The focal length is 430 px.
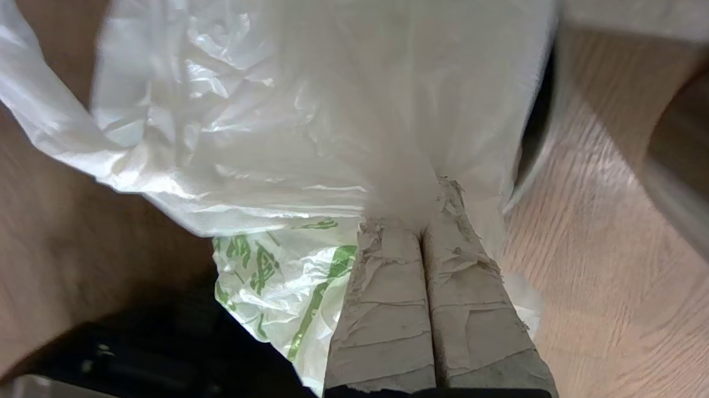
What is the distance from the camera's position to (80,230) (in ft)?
2.327

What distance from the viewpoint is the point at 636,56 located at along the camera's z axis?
0.420 meters

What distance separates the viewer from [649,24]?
406 mm

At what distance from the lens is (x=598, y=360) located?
589 mm

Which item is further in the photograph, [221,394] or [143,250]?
[143,250]

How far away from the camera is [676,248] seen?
49.1cm

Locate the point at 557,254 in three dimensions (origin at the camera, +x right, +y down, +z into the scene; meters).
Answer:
(0.261, 0.072, 0.532)

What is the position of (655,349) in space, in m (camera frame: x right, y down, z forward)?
(0.419, 0.210, 0.560)

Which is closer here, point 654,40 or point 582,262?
point 654,40

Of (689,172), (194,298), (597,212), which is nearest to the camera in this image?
(689,172)

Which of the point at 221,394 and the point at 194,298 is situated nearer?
the point at 221,394

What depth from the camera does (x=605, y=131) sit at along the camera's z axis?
1.498ft

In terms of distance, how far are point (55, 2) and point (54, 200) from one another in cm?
30.4

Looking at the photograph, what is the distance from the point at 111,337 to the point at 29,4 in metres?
0.421

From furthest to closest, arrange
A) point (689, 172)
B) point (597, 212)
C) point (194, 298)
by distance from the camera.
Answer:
point (194, 298) → point (597, 212) → point (689, 172)

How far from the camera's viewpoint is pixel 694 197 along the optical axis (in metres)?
0.386

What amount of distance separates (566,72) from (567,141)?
77 mm

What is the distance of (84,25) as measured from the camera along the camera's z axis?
549 millimetres

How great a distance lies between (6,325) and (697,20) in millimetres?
1210

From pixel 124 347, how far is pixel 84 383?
5.5 centimetres

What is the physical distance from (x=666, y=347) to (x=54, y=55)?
0.905 metres

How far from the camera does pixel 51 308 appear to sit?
32.60 inches

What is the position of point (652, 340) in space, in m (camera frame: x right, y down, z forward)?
(0.411, 0.195, 0.554)
